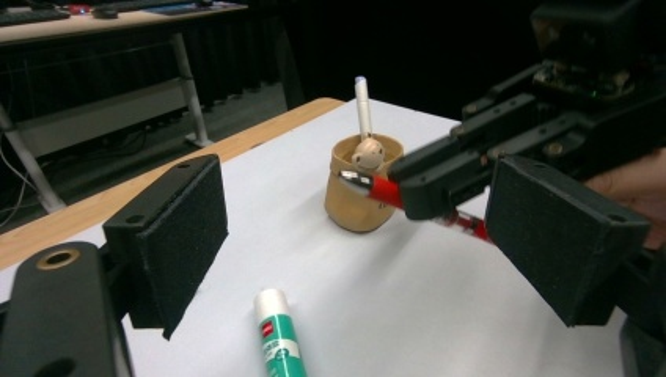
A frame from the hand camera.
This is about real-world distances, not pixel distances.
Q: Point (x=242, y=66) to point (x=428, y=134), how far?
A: 233.4 cm
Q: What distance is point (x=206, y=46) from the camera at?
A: 228.3 cm
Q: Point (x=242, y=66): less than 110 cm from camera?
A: nope
